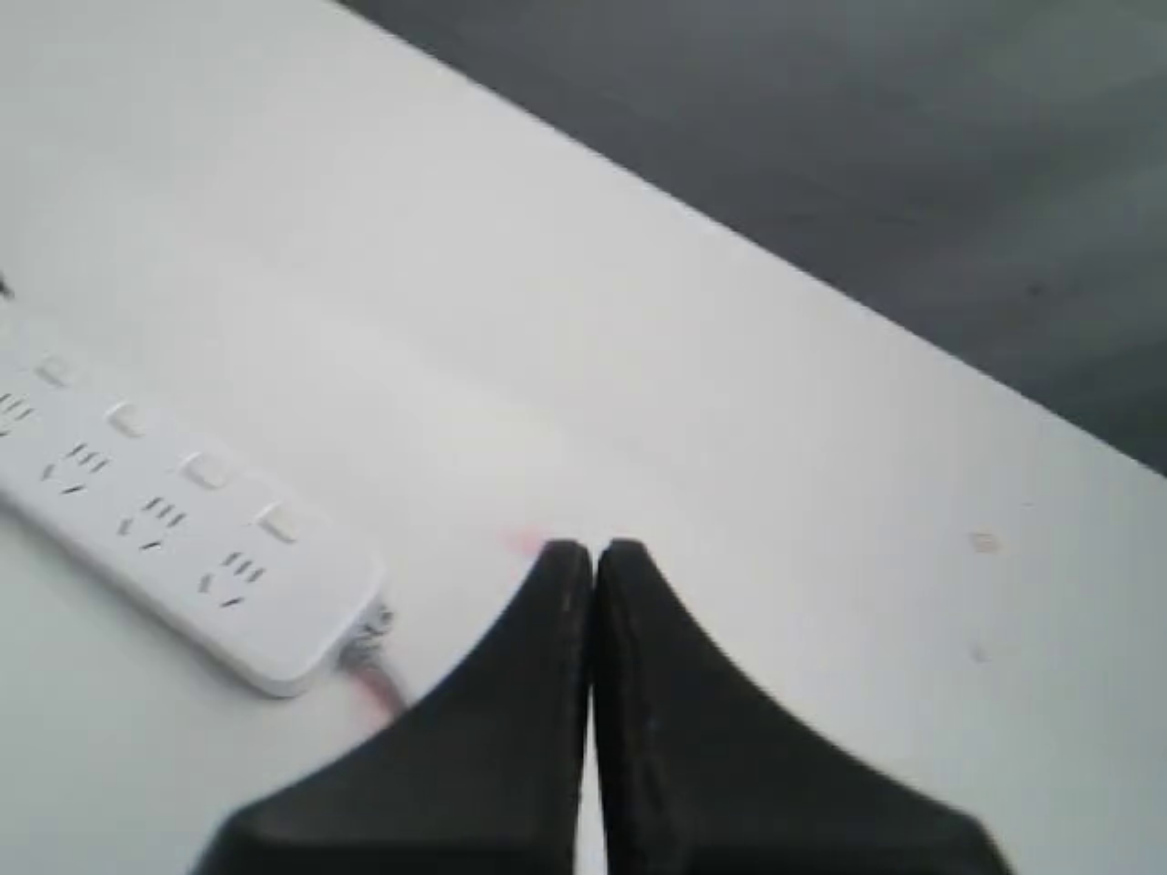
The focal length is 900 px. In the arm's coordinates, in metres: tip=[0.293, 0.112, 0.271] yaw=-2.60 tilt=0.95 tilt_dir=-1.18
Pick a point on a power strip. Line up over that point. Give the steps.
Power strip: at (166, 520)
Going straight down, the gripper lands: below the image
Gap right in the image ≈ -0.121 m
Gap up in the image ≈ 0.127 m
Image right, in the arm's axes = (cos(yaw), sin(yaw)) = (cos(-2.60), sin(-2.60)) = (-0.857, -0.516)
Image up, in the arm's axes = (-sin(yaw), cos(yaw)) = (0.516, -0.857)
Move = gap right × image right + gap up × image up = -0.121 × (-0.857, -0.516) + 0.127 × (0.516, -0.857) = (0.169, -0.046) m
Goal = tip + move = (0.293, 0.112) + (0.169, -0.046) = (0.462, 0.066) m
Distance to move = √(0.169² + (-0.046)²) = 0.175 m
Lined up to begin with (within 0.02 m)? 0.175 ≥ 0.02, so no
